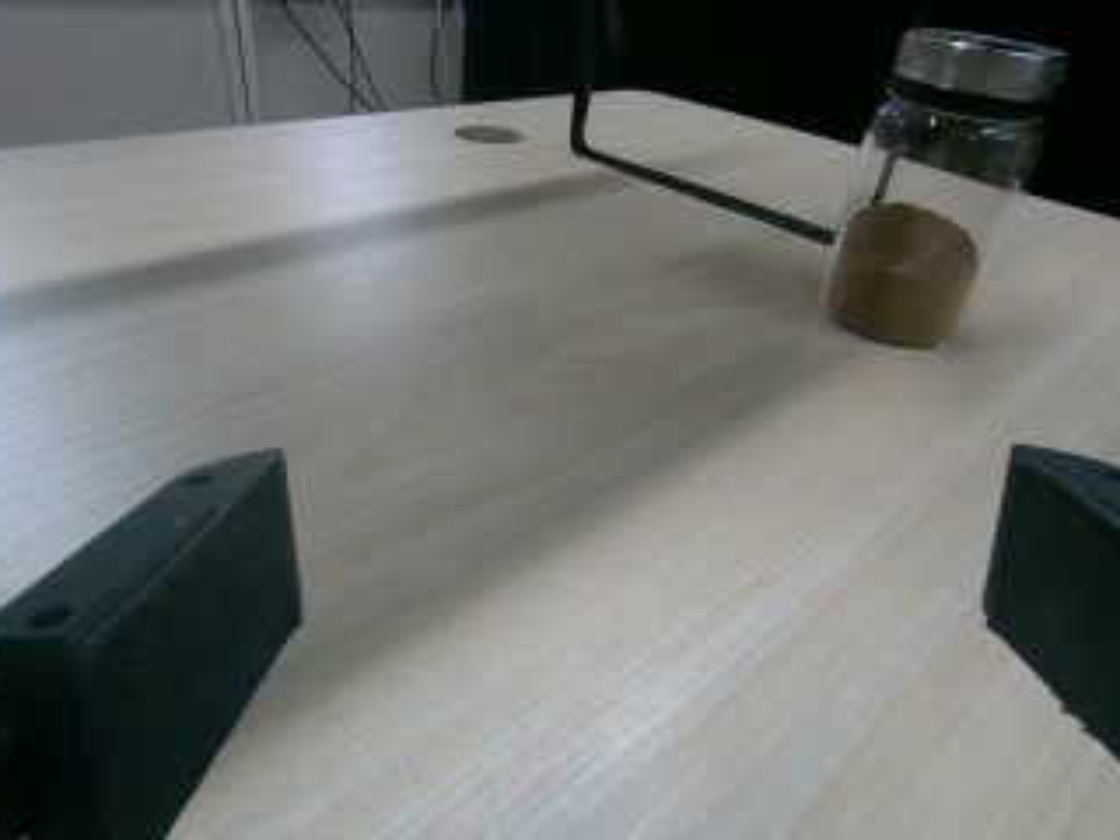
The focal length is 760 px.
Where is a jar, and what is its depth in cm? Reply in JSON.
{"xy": [950, 148], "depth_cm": 26.0}
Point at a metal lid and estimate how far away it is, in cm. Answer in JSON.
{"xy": [964, 61], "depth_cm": 24.6}
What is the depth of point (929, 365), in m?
0.29
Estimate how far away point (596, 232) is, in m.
0.38
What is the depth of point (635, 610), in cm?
17.1
